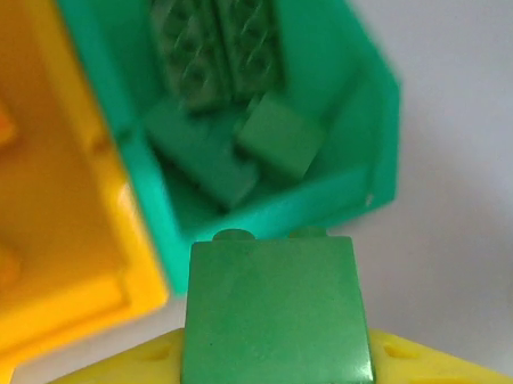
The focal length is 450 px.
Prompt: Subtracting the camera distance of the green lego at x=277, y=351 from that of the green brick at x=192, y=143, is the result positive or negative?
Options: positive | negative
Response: positive

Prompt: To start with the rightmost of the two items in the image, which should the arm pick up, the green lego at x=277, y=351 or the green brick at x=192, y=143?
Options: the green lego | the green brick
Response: the green lego

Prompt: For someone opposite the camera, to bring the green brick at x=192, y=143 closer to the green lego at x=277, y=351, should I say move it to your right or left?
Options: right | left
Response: left

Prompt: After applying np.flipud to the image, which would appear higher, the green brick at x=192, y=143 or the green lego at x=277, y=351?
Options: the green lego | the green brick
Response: the green lego

